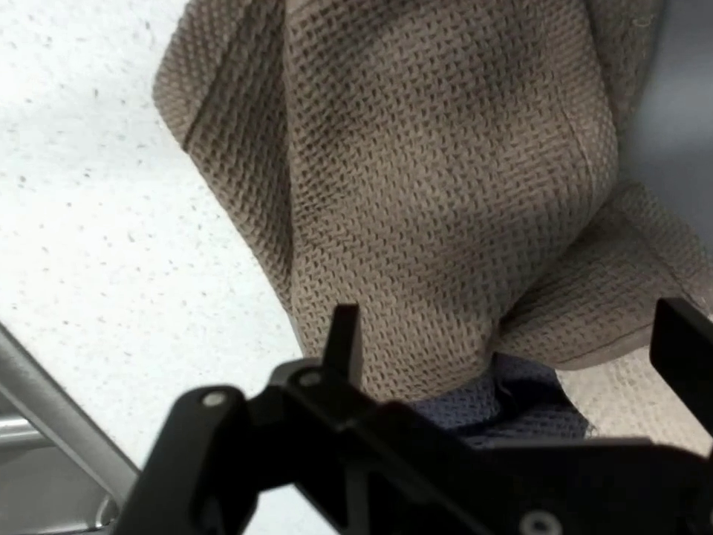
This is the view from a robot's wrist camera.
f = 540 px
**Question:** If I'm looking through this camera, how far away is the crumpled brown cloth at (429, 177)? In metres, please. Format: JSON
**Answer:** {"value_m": 0.20}

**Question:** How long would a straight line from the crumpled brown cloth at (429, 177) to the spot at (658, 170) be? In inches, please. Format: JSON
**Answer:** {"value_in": 4}

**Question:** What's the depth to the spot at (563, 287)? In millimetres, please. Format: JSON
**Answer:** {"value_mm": 215}

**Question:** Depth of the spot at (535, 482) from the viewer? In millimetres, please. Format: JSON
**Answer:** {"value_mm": 85}

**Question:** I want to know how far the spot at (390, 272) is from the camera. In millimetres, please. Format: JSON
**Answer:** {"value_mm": 214}

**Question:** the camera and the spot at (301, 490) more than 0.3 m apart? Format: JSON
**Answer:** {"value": false}

